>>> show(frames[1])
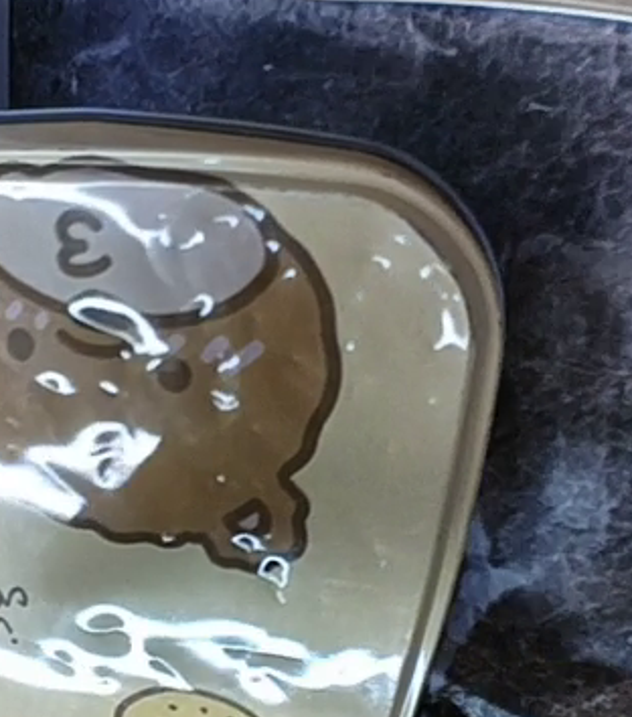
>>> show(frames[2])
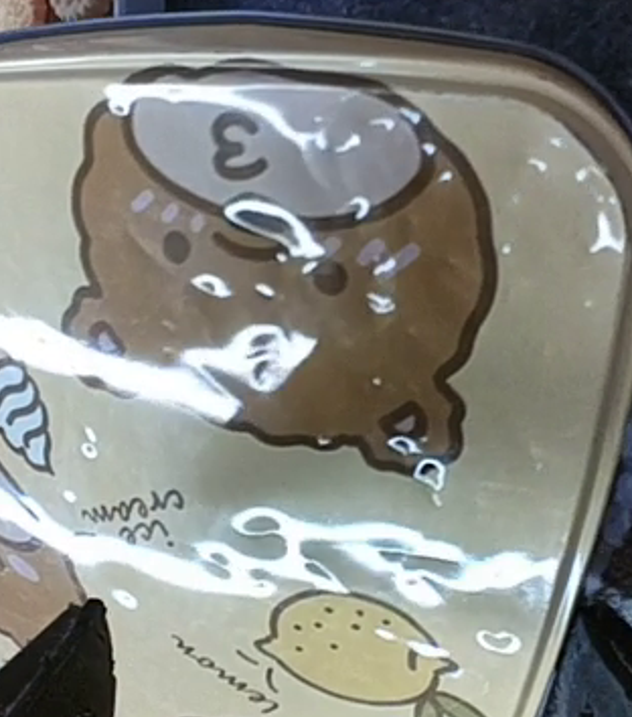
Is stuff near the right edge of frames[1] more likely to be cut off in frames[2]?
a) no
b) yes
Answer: b
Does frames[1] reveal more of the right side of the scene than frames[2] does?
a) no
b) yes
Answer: b
